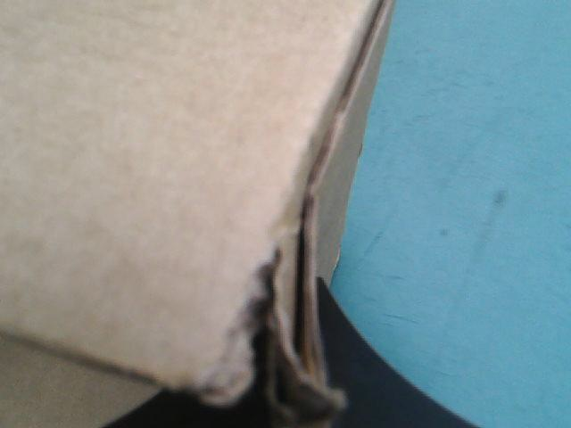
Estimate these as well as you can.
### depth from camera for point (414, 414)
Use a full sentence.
The range from the camera to point (414, 414) is 6.2cm.

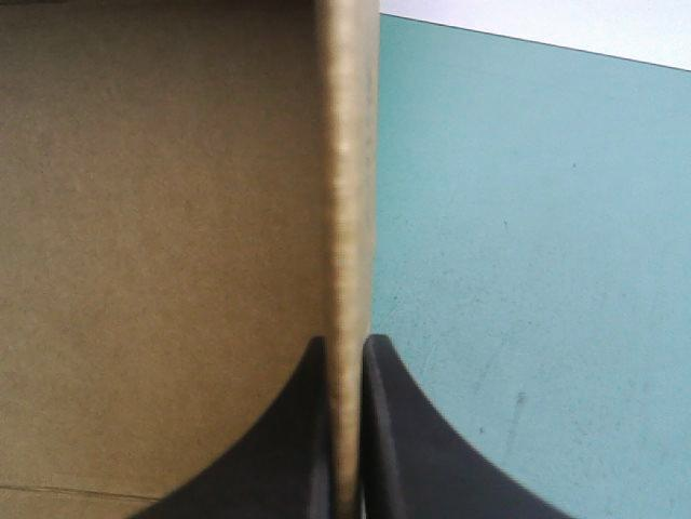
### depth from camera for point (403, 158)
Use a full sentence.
The range from the camera to point (403, 158) is 50.3cm.

